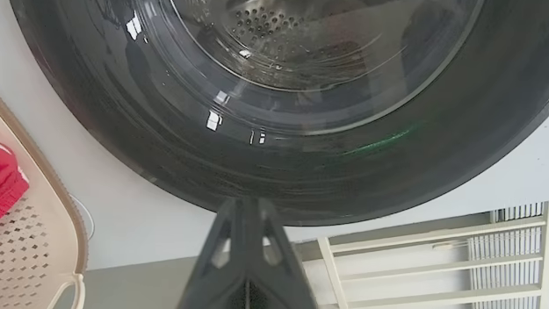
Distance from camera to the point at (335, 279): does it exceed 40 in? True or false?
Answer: true
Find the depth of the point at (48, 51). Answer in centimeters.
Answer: 40.4 cm
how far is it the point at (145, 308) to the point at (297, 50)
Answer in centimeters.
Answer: 76.0 cm
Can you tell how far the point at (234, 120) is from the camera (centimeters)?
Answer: 48.4 cm
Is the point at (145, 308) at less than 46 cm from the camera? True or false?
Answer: false
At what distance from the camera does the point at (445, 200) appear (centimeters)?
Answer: 46.8 cm
